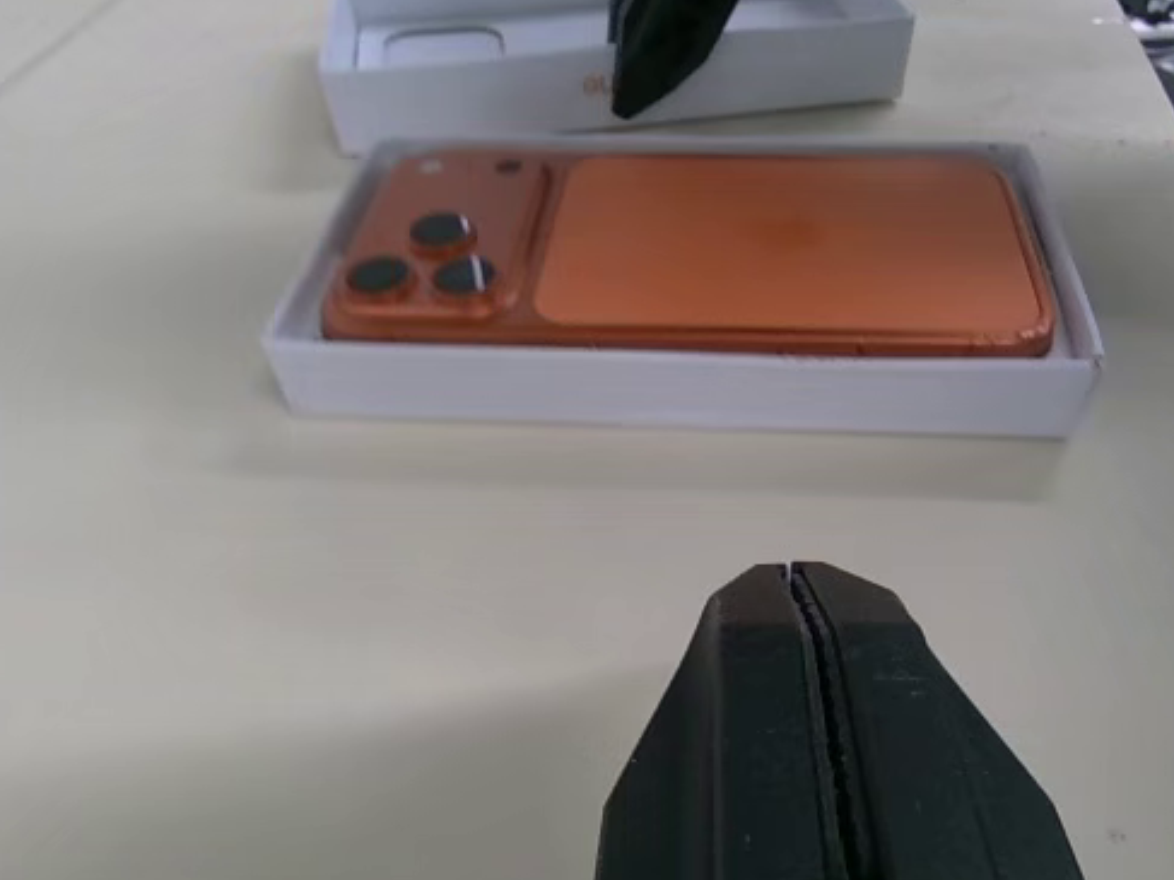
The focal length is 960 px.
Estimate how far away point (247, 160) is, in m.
0.28
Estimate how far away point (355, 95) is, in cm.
27.5
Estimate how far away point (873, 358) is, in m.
0.20
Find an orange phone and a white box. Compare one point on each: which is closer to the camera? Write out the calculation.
Orange phone: at (483, 247), depth ≈ 21.4 cm
White box: at (444, 42), depth ≈ 33.0 cm
Depths: 21.4 < 33.0
Closer to the camera: orange phone
